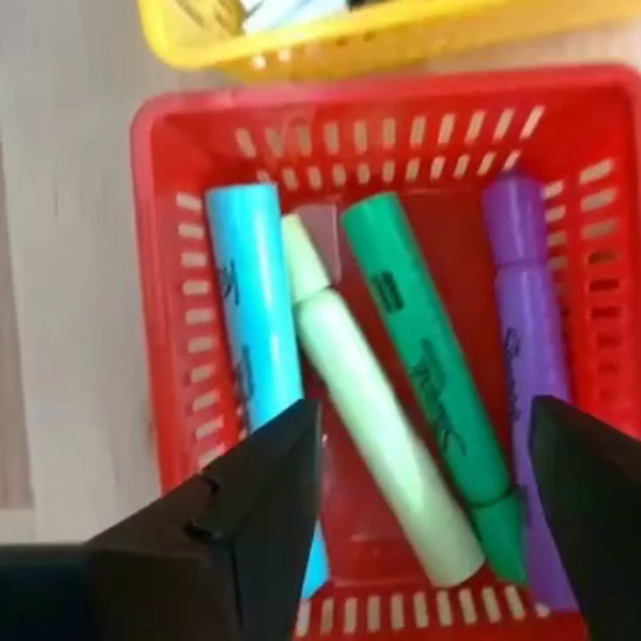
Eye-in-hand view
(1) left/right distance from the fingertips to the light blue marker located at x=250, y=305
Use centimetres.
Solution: Left: 4.4 cm.
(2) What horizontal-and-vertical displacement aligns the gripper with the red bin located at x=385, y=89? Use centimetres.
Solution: Left: 0.9 cm, up: 5.8 cm.
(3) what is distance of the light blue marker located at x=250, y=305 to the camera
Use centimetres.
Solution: 14.8 cm.
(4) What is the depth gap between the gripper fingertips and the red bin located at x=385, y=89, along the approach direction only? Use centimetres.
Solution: 3.7 cm.
